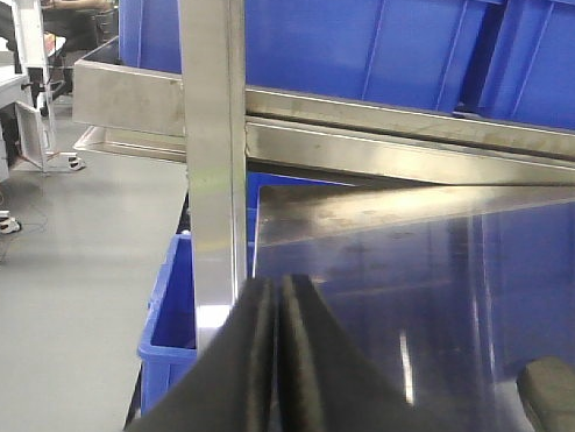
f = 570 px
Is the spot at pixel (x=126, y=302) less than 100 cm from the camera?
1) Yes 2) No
2) No
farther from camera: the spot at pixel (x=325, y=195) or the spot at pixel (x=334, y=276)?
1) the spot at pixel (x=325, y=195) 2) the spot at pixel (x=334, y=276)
1) the spot at pixel (x=325, y=195)
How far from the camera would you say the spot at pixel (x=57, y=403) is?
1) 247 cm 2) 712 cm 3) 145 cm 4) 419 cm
3) 145 cm
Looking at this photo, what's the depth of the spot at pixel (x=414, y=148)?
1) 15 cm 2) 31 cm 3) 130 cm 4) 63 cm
4) 63 cm
